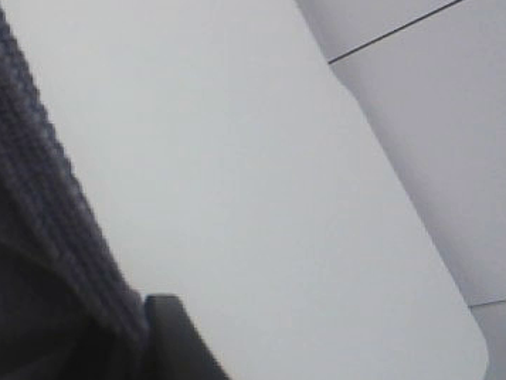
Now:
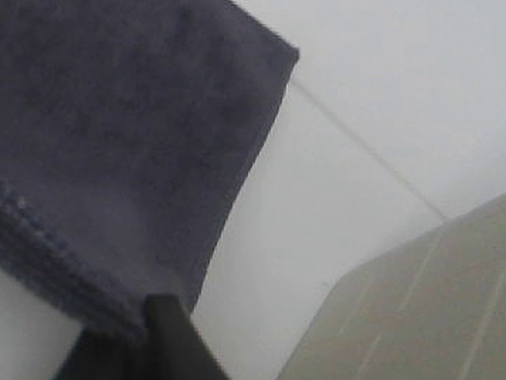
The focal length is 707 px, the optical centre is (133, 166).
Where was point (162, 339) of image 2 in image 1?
on the gripper
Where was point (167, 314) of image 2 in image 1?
on the gripper
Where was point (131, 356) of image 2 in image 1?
on the gripper
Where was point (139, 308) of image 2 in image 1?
on the gripper
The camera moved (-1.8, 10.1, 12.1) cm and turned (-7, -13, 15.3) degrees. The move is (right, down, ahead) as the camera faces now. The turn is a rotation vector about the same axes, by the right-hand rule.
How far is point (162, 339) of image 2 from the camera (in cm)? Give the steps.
Match in image 1: it moves with the camera, so can't triangulate
Depth by eye: about 10.0 cm
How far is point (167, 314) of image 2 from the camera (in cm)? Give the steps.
Match in image 1: it moves with the camera, so can't triangulate
Depth by eye: about 11.0 cm
